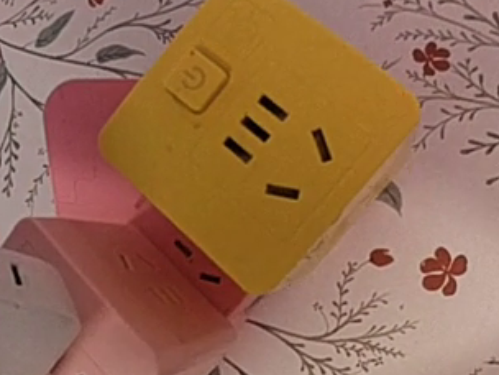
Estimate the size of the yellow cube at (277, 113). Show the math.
Real size ≈ 5.8 cm
Endpoints: (180, 228), (340, 39)
Size in the image = √((340 - 180)² + (228 - 39)²) = 248 px
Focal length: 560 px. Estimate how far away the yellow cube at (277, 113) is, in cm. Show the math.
Depth = focal length × real size / size in the image = 560 × 5.8 / 248 = 13.1 cm
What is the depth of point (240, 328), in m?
0.217
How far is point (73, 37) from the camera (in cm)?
29.1
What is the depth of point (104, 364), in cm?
13.6
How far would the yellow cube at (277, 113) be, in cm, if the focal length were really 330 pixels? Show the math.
Depth = focal length × real size / size in the image = 330 × 5.8 / 248 = 7.7 cm
